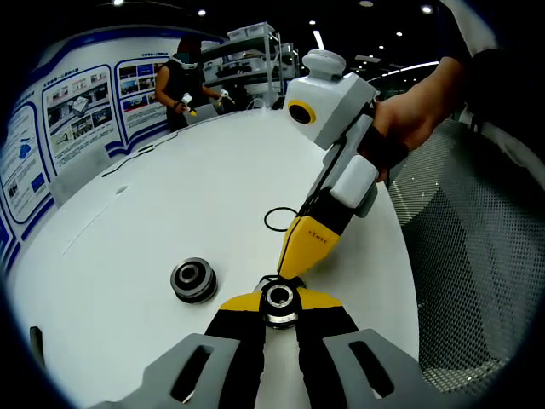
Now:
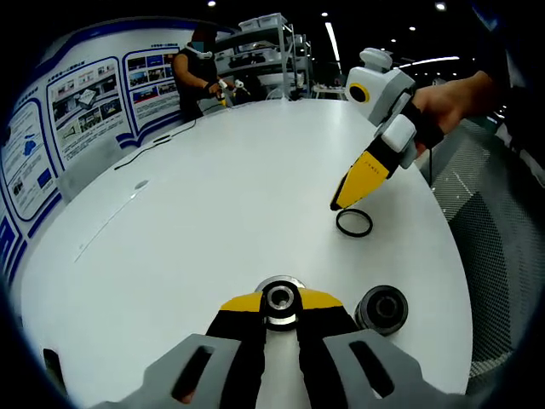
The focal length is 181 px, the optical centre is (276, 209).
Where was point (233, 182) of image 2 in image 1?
[191, 187]
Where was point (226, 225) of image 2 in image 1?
[175, 221]
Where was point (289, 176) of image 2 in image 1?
[238, 180]
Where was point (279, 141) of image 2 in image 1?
[243, 148]
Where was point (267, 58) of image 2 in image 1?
[254, 67]
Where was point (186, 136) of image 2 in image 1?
[169, 146]
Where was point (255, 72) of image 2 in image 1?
[243, 82]
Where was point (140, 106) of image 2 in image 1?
[130, 114]
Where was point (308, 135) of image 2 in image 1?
[272, 142]
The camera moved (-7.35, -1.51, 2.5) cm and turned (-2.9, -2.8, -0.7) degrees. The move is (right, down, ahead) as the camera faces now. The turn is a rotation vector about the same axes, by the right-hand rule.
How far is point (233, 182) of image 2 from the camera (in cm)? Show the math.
In image 1: (191, 187)
Lens distortion: too large to triangulate
Depth ≈ 29.0 cm
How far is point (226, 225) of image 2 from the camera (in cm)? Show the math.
In image 1: (175, 221)
Lens distortion: too large to triangulate
Depth ≈ 21.3 cm
